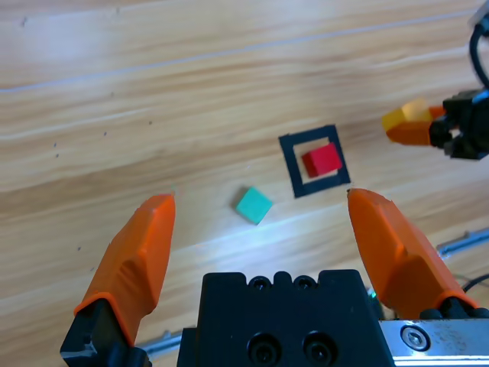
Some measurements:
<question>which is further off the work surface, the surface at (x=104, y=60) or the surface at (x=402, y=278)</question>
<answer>surface at (x=402, y=278)</answer>
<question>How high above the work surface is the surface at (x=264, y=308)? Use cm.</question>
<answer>38.6</answer>
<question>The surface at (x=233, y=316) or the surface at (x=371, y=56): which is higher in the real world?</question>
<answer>surface at (x=233, y=316)</answer>
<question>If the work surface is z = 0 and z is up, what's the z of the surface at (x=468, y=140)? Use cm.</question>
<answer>19.8</answer>
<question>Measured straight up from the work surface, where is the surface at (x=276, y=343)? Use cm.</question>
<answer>39.3</answer>
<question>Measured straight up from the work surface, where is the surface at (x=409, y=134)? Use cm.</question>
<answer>14.4</answer>
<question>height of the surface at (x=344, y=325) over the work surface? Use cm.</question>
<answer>39.4</answer>
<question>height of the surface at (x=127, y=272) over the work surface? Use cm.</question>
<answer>35.7</answer>
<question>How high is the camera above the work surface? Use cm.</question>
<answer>45.8</answer>
